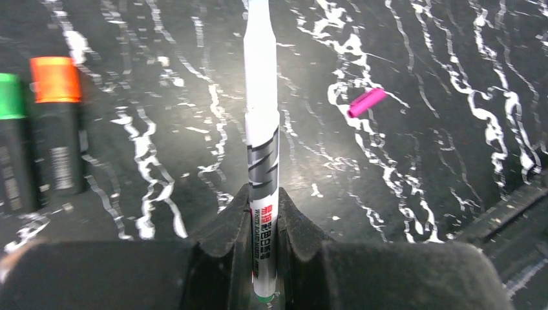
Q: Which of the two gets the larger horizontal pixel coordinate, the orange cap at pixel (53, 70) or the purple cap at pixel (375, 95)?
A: The purple cap.
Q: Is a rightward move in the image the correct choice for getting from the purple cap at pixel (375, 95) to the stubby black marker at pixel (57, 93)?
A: No.
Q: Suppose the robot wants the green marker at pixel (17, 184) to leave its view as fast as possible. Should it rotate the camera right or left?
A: Right.
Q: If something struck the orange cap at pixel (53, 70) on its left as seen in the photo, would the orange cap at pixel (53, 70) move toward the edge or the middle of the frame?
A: The middle.
